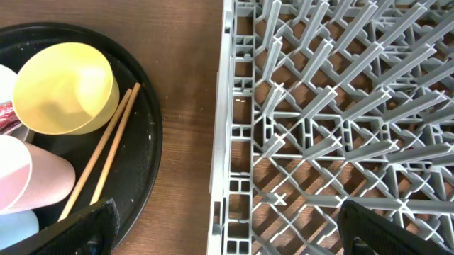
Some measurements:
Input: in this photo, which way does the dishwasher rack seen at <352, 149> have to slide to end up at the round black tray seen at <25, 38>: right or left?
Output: Left
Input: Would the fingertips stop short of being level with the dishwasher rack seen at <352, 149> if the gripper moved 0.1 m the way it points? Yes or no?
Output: Yes
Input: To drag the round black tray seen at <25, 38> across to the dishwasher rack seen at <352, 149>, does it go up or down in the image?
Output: Down
